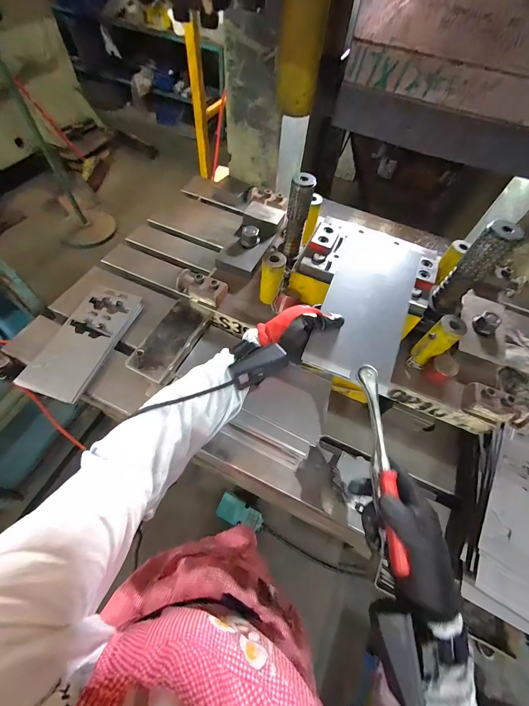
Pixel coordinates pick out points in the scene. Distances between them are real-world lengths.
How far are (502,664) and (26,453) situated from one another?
2110 mm

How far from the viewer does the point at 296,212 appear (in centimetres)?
49.0

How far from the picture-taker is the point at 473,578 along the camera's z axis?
42.3 centimetres

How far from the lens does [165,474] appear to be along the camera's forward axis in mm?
298

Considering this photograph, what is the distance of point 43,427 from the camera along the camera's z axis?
44.65 inches

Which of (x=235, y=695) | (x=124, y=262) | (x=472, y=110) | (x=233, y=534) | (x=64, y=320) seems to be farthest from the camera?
(x=124, y=262)

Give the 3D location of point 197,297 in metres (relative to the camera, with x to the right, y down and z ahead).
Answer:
(-0.124, -0.103, 0.528)

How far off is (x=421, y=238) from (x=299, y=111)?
1.189 m

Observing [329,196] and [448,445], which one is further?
[329,196]

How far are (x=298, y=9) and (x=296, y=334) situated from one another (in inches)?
11.66

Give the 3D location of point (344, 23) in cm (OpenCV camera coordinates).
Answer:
(7.9, -32.2, 27.8)

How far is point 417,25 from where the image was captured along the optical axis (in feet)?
0.799

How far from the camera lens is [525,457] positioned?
0.511 m

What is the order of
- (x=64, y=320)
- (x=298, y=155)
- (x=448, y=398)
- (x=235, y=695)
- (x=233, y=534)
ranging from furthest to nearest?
(x=298, y=155) → (x=233, y=534) → (x=64, y=320) → (x=448, y=398) → (x=235, y=695)

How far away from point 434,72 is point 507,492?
0.588 metres

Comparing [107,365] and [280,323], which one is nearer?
[280,323]

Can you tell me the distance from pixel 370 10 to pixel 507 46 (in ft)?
0.384

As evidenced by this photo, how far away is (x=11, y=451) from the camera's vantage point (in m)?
1.036

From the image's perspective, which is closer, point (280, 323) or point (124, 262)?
point (280, 323)

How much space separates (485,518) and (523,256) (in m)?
0.725

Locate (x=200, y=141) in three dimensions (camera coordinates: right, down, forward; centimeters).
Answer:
(-23.4, -77.3, 104.1)

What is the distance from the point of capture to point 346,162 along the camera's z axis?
2050mm

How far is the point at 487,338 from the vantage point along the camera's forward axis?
0.517 m
